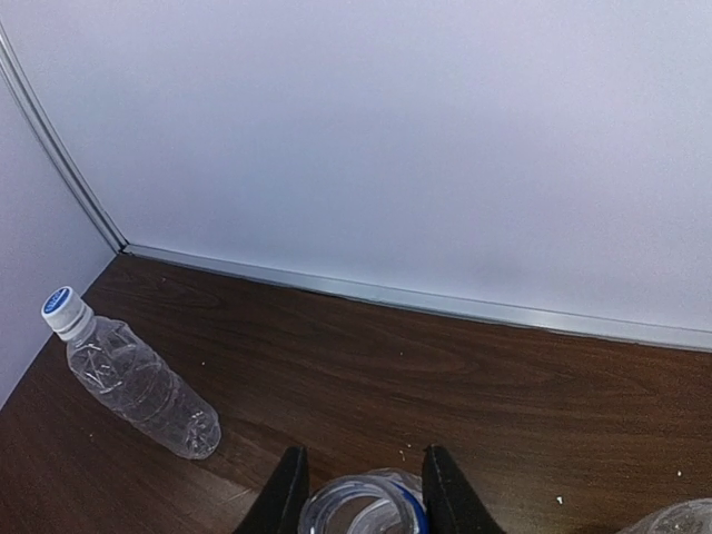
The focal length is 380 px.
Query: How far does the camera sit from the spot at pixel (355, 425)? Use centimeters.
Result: about 31.9 cm
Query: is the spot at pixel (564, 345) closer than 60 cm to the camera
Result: yes
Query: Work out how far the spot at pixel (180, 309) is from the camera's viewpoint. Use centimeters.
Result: about 48.2 cm
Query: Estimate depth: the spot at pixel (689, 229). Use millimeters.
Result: about 233 mm
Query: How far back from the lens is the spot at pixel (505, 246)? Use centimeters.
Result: about 33.4 cm
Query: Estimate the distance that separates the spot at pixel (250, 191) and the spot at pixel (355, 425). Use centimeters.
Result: about 27.7 cm
